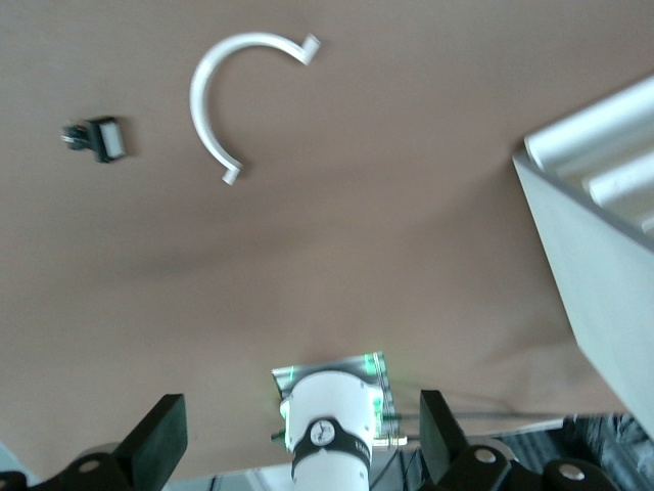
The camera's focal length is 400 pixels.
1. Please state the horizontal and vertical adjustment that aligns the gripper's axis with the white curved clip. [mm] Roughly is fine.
left: 20 mm, up: 251 mm
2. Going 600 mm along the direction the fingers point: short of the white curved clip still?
no
